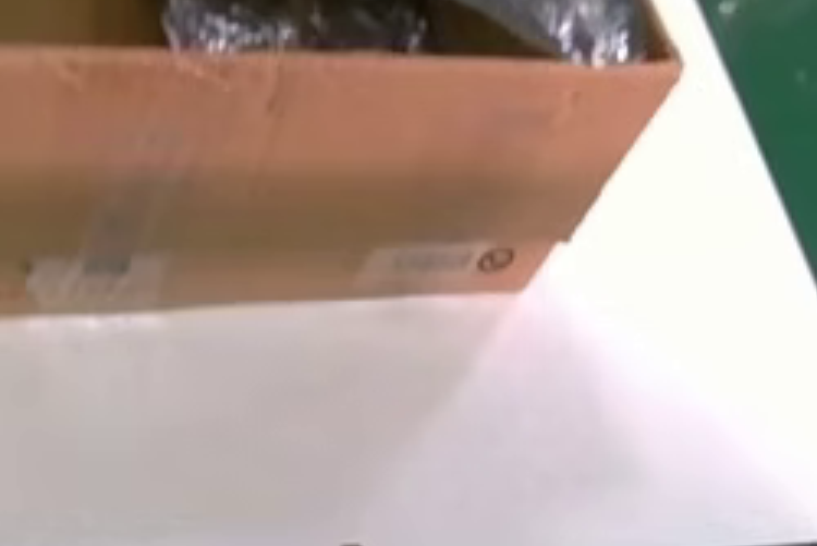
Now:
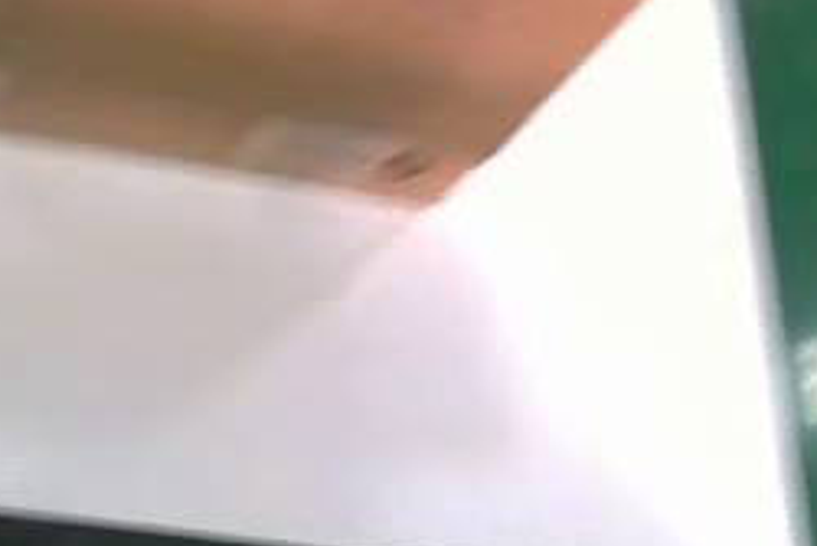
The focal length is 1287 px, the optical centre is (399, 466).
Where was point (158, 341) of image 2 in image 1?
[329, 449]
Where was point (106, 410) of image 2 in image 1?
[301, 514]
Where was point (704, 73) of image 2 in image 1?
[720, 125]
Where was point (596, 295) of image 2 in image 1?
[678, 333]
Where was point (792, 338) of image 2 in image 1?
out of view
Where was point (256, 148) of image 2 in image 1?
[373, 273]
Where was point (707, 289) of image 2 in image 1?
[771, 307]
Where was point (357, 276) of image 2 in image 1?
[476, 360]
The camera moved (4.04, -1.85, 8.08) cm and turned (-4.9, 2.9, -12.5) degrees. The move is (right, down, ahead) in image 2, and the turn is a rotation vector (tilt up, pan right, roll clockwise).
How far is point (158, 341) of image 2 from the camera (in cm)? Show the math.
Match in image 1: (329, 449)
Lens distortion: small
Corrected for the turn = (329, 449) rotated by (4.9, -2.9, 12.5) degrees = (281, 317)
Parallax in x = 281 - 158 = 123 px
Pixels from centre = 281 - 399 = -118 px
Depth = (focal length × move right - pixels from centre × move ahead) / parallax = (1287 × 4.04 - (-118) × 8.08) / 123 = (5199.48 - (-953.44)) / 123 = 6152.92 / 123 = 50.0 cm
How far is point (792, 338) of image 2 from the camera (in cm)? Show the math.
Match in image 1: out of view, so can't triangulate
Depth by eye ≈ 173.2 cm
